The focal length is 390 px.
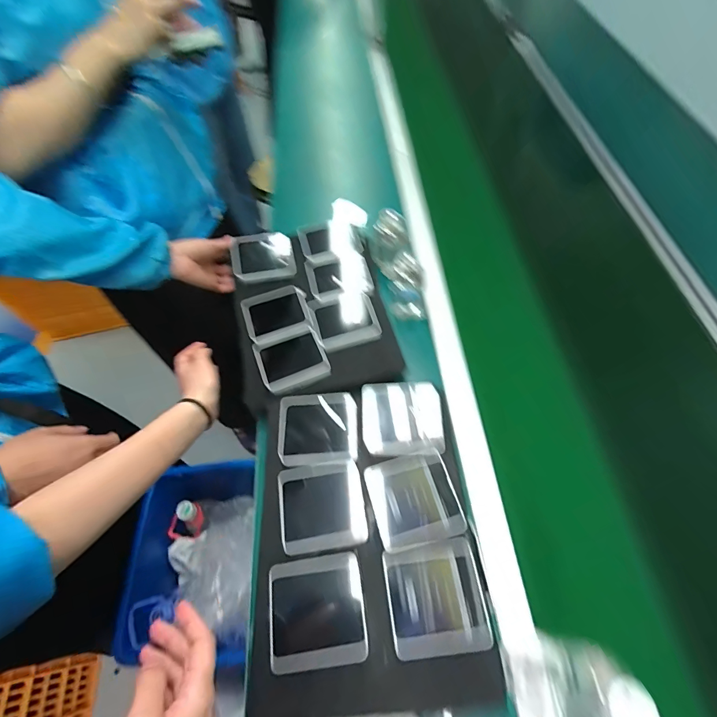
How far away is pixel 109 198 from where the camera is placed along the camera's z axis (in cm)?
66.0

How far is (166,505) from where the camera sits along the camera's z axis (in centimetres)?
76.9

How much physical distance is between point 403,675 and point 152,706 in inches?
9.48

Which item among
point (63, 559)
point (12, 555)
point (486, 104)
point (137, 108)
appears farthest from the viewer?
point (486, 104)

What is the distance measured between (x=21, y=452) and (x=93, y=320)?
1534 mm

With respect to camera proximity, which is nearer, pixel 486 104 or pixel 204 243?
pixel 204 243

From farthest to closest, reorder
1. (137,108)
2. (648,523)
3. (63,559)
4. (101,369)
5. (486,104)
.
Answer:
(101,369) → (486,104) → (648,523) → (137,108) → (63,559)

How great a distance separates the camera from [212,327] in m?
1.05

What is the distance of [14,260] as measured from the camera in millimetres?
493

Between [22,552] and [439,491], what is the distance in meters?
0.39

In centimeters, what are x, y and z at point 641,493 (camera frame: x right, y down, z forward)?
(78.9, 37.6, 108.0)

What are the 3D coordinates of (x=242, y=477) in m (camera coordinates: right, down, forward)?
(-0.237, 0.242, 0.791)

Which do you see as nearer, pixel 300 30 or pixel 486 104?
pixel 300 30

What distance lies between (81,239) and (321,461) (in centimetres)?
45.9

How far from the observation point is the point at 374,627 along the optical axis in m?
0.40

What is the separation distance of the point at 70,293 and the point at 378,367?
1602 millimetres

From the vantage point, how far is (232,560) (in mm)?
664

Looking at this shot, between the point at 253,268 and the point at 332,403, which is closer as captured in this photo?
the point at 332,403

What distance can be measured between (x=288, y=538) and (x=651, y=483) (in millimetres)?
1095

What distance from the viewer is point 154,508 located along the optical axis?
29.92 inches

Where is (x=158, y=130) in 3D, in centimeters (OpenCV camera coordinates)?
(-37.0, -42.2, 71.6)

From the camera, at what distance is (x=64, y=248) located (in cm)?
53.1

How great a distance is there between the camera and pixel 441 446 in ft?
1.59
